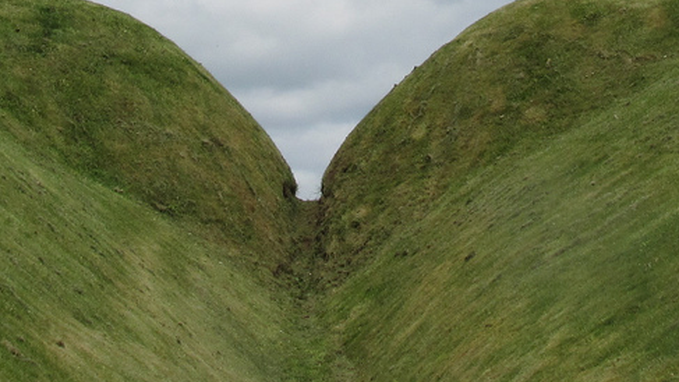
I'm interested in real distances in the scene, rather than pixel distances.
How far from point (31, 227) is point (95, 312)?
2745mm

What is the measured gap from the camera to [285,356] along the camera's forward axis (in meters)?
31.4

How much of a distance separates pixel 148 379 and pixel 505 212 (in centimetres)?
1054

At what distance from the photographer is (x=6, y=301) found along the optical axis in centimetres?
2235

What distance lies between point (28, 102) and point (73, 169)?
8.44ft

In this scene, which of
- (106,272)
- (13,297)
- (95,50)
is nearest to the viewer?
(13,297)

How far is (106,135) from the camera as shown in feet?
122

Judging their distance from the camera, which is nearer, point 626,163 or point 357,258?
point 626,163

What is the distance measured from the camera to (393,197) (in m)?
38.3

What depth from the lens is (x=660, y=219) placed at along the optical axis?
24088mm

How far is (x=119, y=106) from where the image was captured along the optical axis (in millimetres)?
38407

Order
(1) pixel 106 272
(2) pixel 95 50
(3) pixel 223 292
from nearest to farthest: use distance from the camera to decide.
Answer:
(1) pixel 106 272 < (3) pixel 223 292 < (2) pixel 95 50

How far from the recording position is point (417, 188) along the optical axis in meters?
37.7

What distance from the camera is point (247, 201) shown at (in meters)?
39.2

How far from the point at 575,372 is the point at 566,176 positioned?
33.9ft

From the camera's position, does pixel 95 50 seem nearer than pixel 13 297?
No

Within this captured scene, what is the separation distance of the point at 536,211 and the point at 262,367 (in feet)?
22.4

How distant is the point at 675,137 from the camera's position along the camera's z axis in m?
27.9

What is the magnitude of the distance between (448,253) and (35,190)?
936 cm

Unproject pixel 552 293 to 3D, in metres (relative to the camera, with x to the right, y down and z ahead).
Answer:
(3.80, 1.82, 24.32)

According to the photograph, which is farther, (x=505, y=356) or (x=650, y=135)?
(x=650, y=135)

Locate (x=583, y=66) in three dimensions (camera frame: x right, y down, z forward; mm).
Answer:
(6752, -3449, 37492)

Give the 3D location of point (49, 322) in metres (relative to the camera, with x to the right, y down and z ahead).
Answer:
(-4.85, 2.20, 23.06)
